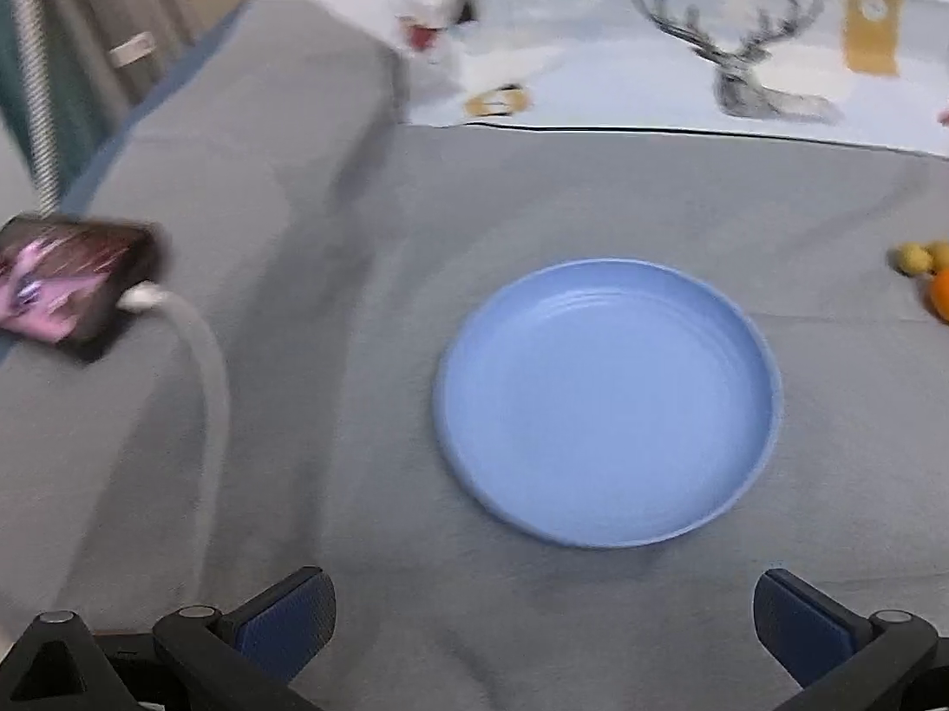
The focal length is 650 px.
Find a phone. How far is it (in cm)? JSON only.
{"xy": [60, 286], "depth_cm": 25.4}
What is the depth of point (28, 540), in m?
0.206
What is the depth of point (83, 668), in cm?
6.7
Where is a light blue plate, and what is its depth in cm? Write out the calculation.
Location: (605, 403)
Edge pixels: (432, 403), (778, 403)
Size in pixels = 778 - 432 = 346 px
Actual size ≈ 19.6 cm
Distance = focal length · actual size / size in pixels = 650 · 19.6 / 346 = 36.8 cm
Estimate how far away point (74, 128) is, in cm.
58.3
